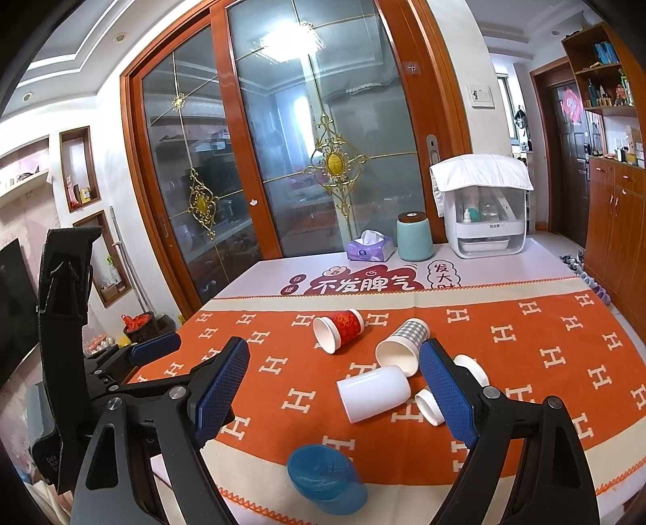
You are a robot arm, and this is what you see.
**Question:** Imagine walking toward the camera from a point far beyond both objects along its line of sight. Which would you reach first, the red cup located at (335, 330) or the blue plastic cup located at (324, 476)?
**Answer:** The red cup.

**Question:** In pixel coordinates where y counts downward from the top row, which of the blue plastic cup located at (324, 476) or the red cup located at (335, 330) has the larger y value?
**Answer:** The blue plastic cup.

